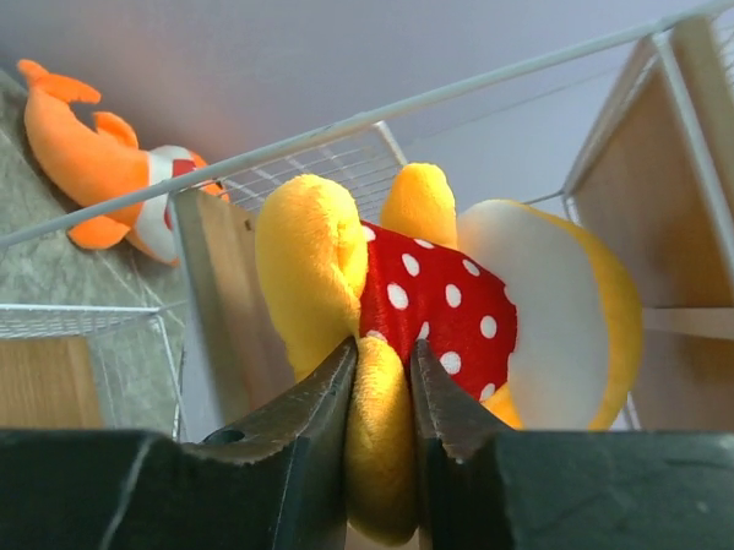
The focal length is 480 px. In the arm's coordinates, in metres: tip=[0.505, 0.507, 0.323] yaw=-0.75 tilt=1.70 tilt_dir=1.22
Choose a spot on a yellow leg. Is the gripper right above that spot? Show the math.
Yellow leg: at (380, 458)
Spot straight below the gripper: (383, 349)
Offset right in the image ≈ -0.008 m
Offset up in the image ≈ -0.054 m
Image right, in the arm's axes = (cos(yaw), sin(yaw)) = (cos(-0.75), sin(-0.75)) = (0.732, -0.682)
Image up, in the arm's axes = (-sin(yaw), cos(yaw)) = (0.682, 0.732)
Move = offset right × image right + offset up × image up = -0.008 × (0.732, -0.682) + (-0.054) × (0.682, 0.732) = (-0.043, -0.034) m
Target = tip + move = (0.505, 0.507) + (-0.043, -0.034) = (0.462, 0.473) m
Length of the move = √((-0.043)² + (-0.034)²) = 0.055 m
Lined up (within 0.02 m)? 0.055 ≥ 0.02, so no
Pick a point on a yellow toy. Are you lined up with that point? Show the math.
Yellow toy: at (527, 310)
Spot straight below the gripper: (383, 349)
Offset right in the image ≈ 0.022 m
Offset up in the image ≈ 0.035 m
Image right, in the arm's axes = (cos(yaw), sin(yaw)) = (cos(-0.75), sin(-0.75)) = (0.732, -0.682)
Image up, in the arm's axes = (-sin(yaw), cos(yaw)) = (0.682, 0.732)
Move = offset right × image right + offset up × image up = 0.022 × (0.732, -0.682) + 0.035 × (0.682, 0.732) = (0.040, 0.011) m
Target = tip + move = (0.505, 0.507) + (0.040, 0.011) = (0.545, 0.518) m
Length of the move = √(0.040² + 0.011²) = 0.041 m
Lined up (within 0.02 m)? 0.041 ≥ 0.02, so no
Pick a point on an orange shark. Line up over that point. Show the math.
Orange shark: at (99, 164)
Spot straight below the gripper: (383, 349)
Offset right in the image ≈ -0.080 m
Offset up in the image ≈ 0.284 m
Image right, in the arm's axes = (cos(yaw), sin(yaw)) = (cos(-0.75), sin(-0.75)) = (0.732, -0.682)
Image up, in the arm's axes = (-sin(yaw), cos(yaw)) = (0.682, 0.732)
Move = offset right × image right + offset up × image up = -0.080 × (0.732, -0.682) + 0.284 × (0.682, 0.732) = (0.135, 0.262) m
Target = tip + move = (0.505, 0.507) + (0.135, 0.262) = (0.640, 0.769) m
Length of the move = √(0.135² + 0.262²) = 0.295 m
Lined up already (within 0.02 m)? 0.295 ≥ 0.02, so no
